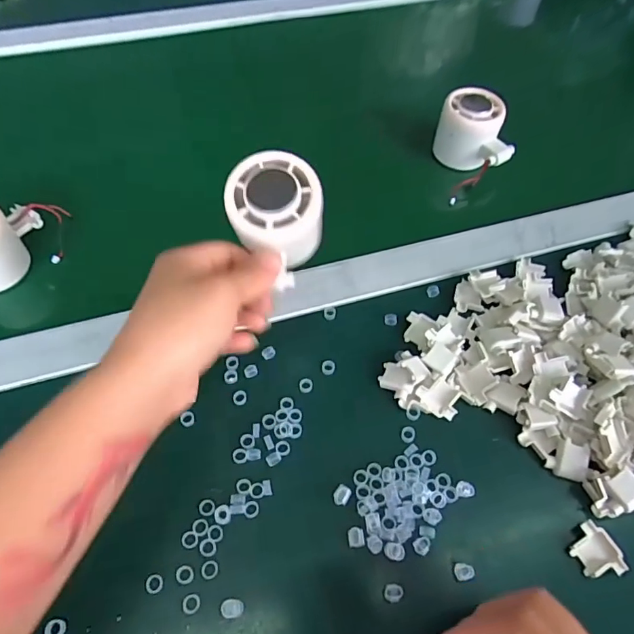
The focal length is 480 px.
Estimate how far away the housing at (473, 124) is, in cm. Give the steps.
Endpoints: (472, 87), (472, 170)
True size ≈ 8.1 cm
Size in pixels = 170 − 87 = 83 px
Distance = focal length × true size / size in pixels = 480 × 8.1 / 83 = 46.8 cm
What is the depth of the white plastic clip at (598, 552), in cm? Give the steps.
Endpoints: (581, 523), (620, 576)
True size ≈ 4.0 cm
Size in pixels = √((620 − 581)² + (576 − 523)²) = 66 px
Distance = focal length × true size / size in pixels = 480 × 4.0 / 66 = 29.1 cm
